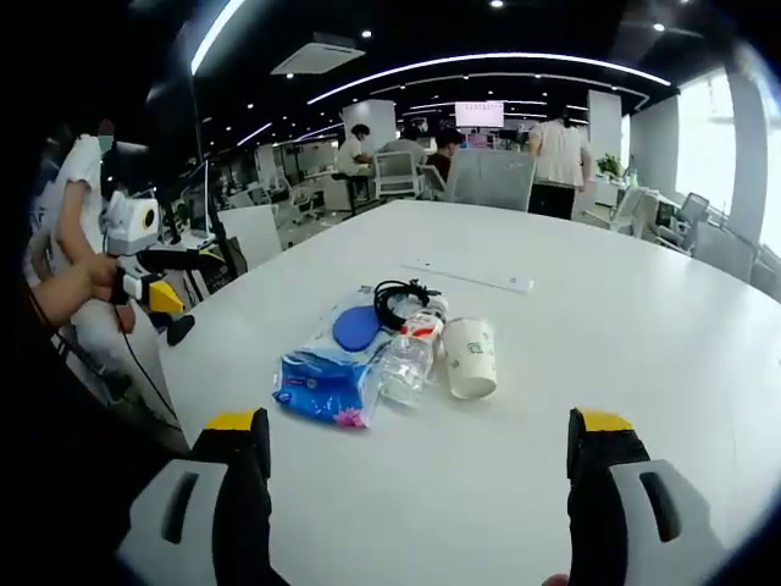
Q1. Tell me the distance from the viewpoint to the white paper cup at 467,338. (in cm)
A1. approx. 29.8 cm

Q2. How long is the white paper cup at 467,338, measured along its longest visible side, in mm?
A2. approx. 98 mm

